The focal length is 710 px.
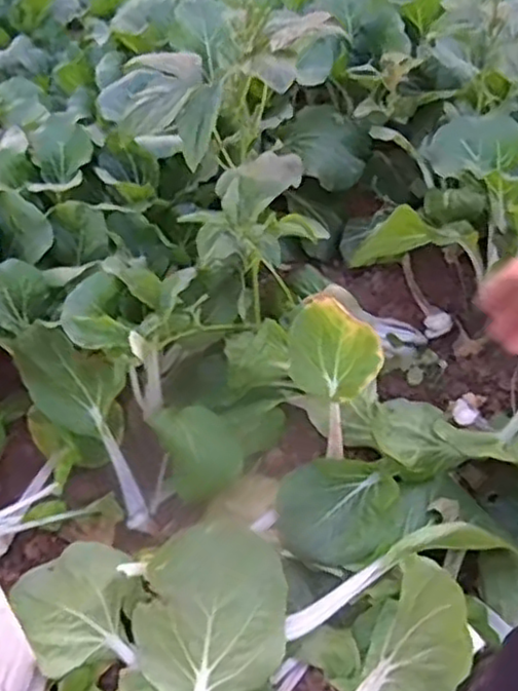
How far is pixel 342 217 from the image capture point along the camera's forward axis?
105.4cm

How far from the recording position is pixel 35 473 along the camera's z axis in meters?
0.80

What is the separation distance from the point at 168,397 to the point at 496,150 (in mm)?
501

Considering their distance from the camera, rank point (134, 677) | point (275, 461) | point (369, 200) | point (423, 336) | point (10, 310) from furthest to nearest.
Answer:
1. point (369, 200)
2. point (423, 336)
3. point (275, 461)
4. point (10, 310)
5. point (134, 677)

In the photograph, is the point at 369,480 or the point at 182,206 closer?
the point at 369,480

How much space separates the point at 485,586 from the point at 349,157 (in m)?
0.60

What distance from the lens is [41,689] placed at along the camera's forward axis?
0.63m

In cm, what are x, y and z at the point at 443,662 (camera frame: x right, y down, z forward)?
(16.7, 28.7, 64.8)

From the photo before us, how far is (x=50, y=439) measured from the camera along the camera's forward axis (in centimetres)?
83.0

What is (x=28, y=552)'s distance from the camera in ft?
2.50

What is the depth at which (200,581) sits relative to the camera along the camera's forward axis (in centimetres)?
66.7

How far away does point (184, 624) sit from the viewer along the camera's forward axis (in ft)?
2.20

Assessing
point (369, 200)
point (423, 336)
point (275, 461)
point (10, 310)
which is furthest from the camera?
point (369, 200)

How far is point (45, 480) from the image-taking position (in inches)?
30.39

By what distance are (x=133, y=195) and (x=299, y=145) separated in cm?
28.7

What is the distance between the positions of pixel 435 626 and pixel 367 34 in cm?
84.5

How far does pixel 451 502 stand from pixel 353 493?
0.337 ft

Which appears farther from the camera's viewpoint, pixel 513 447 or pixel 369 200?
pixel 369 200

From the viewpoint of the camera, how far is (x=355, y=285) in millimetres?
1008

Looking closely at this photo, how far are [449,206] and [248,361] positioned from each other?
379 mm

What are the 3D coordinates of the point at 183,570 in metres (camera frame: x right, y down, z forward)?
(-0.069, 0.208, 0.663)

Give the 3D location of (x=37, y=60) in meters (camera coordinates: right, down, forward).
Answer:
(-0.359, -0.464, 1.156)

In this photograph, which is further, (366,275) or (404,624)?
(366,275)
